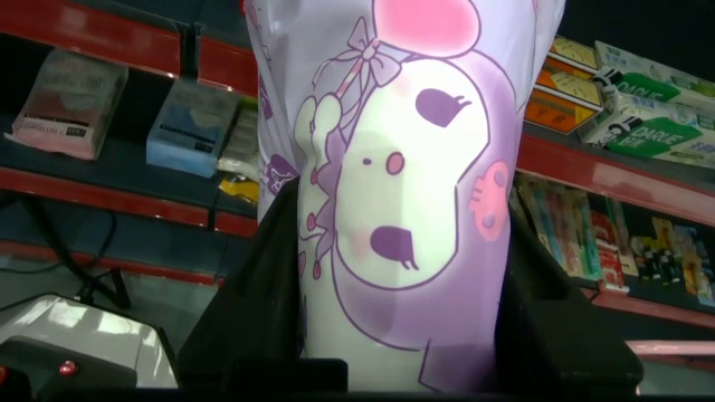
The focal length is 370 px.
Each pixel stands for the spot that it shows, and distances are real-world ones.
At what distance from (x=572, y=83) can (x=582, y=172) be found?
0.351 feet

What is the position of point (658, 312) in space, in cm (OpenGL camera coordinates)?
(76.6, -27.2, -91.6)

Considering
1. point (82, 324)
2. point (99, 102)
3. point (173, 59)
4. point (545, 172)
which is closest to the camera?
point (173, 59)

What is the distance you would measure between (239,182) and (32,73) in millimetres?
413

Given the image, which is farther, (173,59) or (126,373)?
(126,373)

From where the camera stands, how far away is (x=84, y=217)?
3.155ft

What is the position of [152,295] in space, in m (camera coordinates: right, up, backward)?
(-0.580, -0.261, -1.038)

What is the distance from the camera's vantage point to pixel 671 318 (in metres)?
0.94

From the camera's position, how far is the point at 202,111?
27.22 inches

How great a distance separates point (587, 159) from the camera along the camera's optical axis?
0.39m

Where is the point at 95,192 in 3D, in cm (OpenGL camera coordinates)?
(-46.2, 2.1, -64.3)

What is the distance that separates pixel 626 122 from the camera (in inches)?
14.16

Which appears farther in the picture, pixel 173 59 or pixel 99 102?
pixel 99 102

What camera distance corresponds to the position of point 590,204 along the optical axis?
3.050 feet

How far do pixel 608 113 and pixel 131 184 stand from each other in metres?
0.72

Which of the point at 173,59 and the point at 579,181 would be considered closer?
the point at 173,59

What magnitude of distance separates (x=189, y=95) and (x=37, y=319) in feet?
1.93

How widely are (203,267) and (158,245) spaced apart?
0.14 m

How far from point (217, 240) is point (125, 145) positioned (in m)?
0.43

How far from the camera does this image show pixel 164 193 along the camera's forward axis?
2.176 ft

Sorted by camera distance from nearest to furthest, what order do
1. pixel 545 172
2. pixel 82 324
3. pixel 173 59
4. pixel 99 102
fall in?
pixel 173 59 < pixel 545 172 < pixel 99 102 < pixel 82 324

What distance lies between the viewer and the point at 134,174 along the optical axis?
25.82 inches

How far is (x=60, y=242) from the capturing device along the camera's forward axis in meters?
0.92
